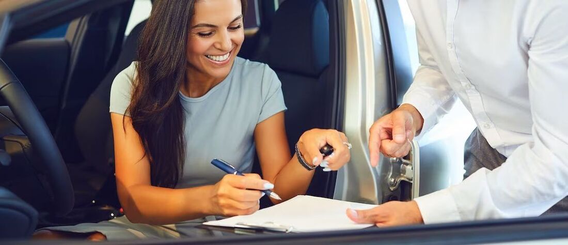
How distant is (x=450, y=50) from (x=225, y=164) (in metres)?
0.47

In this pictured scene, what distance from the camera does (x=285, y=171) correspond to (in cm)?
154

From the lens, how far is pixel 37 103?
2.12 meters

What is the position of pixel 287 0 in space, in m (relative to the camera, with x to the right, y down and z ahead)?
(0.01, -0.30, 1.72)

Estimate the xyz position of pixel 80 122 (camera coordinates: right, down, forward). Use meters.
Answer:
(-0.59, 0.00, 2.03)

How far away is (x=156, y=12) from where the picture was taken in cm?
147

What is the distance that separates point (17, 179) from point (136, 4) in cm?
108

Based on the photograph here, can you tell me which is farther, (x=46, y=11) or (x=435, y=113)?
(x=435, y=113)

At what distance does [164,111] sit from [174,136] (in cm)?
7

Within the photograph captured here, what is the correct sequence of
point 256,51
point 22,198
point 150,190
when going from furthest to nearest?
point 256,51
point 150,190
point 22,198

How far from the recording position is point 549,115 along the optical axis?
1013 millimetres

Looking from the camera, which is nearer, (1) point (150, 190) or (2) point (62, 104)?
(1) point (150, 190)

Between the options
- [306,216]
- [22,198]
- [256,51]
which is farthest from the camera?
[256,51]

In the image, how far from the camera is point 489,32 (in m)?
1.14

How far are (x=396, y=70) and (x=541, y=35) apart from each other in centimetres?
63

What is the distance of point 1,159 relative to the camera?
3.76 ft

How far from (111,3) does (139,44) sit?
0.86 ft

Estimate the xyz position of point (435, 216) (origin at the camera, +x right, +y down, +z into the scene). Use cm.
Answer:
(23, 14, 104)

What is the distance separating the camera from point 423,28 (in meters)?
1.32

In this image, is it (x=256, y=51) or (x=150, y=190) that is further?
(x=256, y=51)

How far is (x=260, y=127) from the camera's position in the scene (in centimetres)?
163

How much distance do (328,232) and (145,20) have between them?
3.91ft

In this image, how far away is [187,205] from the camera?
1.41 metres
